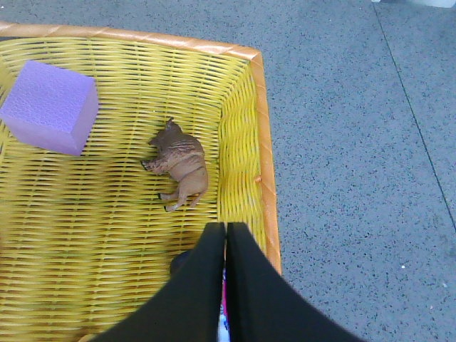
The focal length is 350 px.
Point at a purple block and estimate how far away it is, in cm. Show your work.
Pixel: (50, 110)
Edge pixels: (37, 146), (62, 69)
Apparent size = √((62 - 37)² + (146 - 69)²) = 81 px
True size ≈ 7.7 cm
Depth = focal length × true size / apparent size = 350 × 7.7 / 81 = 33.3 cm
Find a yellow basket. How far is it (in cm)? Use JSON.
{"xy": [90, 240], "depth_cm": 32.7}
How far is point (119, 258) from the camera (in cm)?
32.5
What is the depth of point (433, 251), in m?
0.385
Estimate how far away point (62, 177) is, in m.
0.346
